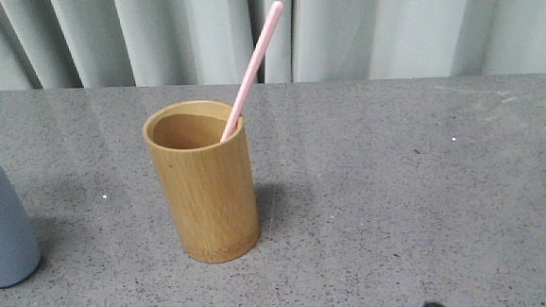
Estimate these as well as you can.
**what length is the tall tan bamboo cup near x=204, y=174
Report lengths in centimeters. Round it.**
15 centimeters.

